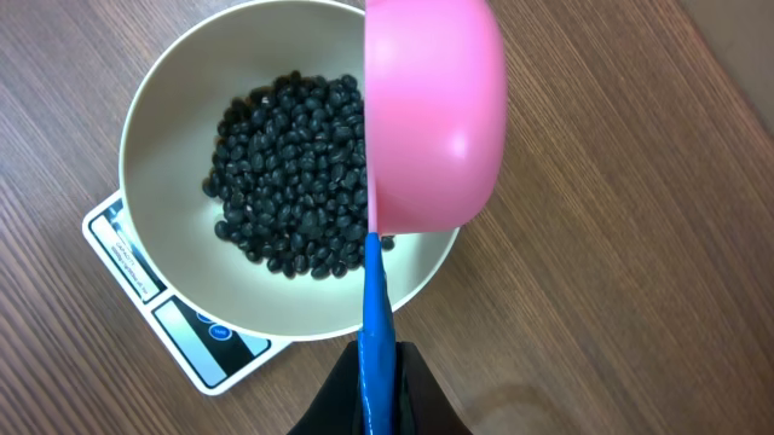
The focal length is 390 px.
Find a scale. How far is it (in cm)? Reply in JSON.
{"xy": [219, 354], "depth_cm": 26.4}
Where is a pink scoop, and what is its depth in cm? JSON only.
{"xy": [437, 88], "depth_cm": 10.4}
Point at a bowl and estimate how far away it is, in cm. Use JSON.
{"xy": [267, 38], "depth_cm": 21.2}
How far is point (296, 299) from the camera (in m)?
0.23
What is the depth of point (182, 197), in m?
0.22
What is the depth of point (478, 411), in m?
0.29
